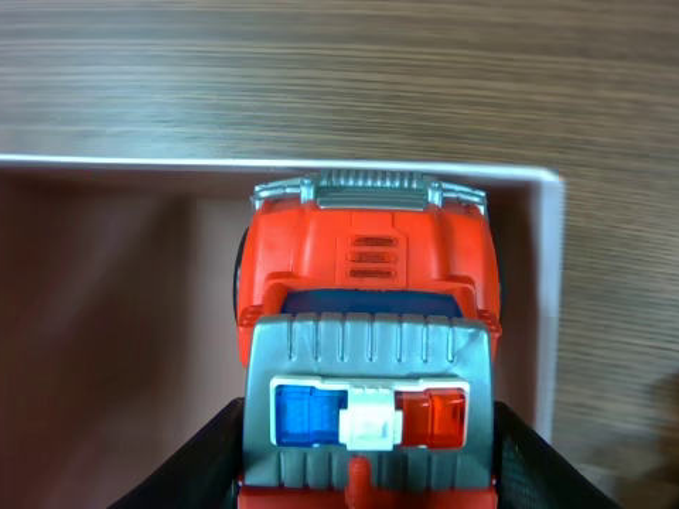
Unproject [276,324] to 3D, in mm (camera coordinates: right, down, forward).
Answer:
(-11, 12, 82)

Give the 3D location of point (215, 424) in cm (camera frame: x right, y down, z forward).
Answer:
(-2.1, 2.9, 8.0)

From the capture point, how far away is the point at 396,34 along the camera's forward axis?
20.6 centimetres

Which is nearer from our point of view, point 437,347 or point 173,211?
point 437,347

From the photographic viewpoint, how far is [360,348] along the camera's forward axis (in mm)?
81

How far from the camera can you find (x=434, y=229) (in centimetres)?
9.1

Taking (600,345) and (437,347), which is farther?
(600,345)

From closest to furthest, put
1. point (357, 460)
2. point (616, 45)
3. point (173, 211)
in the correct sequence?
point (357, 460), point (616, 45), point (173, 211)

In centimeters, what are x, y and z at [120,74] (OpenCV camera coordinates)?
(-10.9, -9.0, 23.6)

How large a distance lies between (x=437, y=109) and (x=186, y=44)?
0.417ft

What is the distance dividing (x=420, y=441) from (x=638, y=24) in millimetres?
202

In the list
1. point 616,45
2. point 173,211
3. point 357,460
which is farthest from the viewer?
point 173,211

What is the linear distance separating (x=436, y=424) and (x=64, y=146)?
0.797 ft

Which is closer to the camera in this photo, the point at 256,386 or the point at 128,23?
the point at 256,386

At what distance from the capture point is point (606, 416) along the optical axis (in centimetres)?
18.7

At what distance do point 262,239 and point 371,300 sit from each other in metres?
0.03

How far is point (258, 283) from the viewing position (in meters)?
0.09

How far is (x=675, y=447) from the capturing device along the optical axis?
181mm

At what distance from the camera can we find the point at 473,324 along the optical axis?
80mm

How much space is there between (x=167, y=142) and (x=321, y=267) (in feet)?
0.56

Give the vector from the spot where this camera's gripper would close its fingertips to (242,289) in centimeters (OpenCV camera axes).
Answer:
(-2.6, -2.7, 0.1)

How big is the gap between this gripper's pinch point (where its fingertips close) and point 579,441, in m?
0.14

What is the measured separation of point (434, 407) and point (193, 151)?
7.45 inches

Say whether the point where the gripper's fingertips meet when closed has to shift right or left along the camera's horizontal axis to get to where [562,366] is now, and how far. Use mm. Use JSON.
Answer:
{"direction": "right", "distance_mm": 89}

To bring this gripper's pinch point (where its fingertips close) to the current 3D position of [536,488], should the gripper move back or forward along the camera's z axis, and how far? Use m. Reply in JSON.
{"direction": "back", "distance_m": 0.033}

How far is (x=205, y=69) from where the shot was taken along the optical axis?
0.743 feet

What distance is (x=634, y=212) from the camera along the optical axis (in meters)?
0.18
